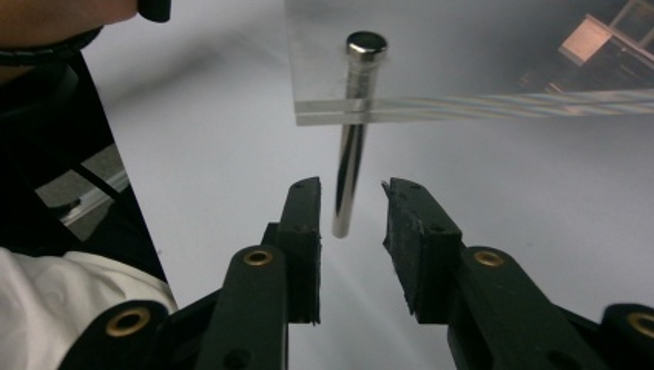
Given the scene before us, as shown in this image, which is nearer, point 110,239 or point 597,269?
point 597,269

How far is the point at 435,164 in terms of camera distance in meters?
0.17

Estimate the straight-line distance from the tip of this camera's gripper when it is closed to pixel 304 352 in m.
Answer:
0.07

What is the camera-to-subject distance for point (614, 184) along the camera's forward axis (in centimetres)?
14.4

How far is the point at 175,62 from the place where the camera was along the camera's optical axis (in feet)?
1.09

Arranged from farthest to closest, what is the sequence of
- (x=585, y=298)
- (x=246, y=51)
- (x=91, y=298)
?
(x=246, y=51) > (x=91, y=298) > (x=585, y=298)

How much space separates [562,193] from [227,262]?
161mm

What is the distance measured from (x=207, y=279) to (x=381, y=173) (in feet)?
0.34

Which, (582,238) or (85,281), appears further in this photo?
(85,281)

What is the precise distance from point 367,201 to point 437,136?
5.6cm

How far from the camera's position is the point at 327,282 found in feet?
0.49

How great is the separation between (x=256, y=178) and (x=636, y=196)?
0.18 metres

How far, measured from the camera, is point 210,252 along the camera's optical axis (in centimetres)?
17.8

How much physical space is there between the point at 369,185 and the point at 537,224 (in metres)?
0.08

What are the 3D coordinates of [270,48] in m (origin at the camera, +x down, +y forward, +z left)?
(-0.122, 0.299, 0.050)

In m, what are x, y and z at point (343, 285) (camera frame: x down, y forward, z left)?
(0.045, 0.147, -0.007)

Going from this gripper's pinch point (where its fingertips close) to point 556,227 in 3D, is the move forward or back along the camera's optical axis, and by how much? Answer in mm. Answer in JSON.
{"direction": "forward", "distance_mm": 27}

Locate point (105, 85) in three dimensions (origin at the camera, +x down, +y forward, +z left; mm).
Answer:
(-102, 343, 228)

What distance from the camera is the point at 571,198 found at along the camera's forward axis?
0.15 metres

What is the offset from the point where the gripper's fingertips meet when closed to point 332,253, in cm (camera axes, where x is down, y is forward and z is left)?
(2.6, 4.6, 0.6)

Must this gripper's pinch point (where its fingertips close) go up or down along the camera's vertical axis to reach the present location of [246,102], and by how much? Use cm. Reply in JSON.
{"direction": "up", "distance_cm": 6.9}

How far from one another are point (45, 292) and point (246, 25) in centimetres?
28.5

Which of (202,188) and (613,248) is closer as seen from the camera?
(613,248)

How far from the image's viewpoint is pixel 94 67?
0.38 metres

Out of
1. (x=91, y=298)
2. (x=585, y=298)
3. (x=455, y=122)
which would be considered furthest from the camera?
(x=91, y=298)

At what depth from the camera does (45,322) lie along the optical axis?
8.10 inches

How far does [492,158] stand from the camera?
0.552 feet
